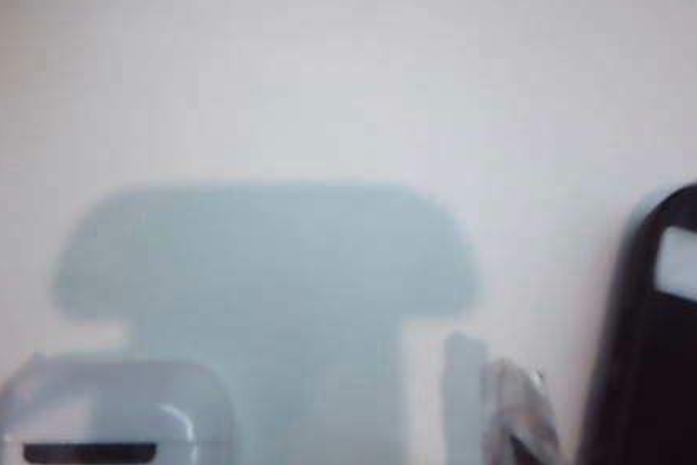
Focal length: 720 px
[INFO] the phone at <683, 443> lateral side vs the fingertips: right
[INFO] jaw tips to the phone at <683, 443> forward along the tool axis: 17 millimetres
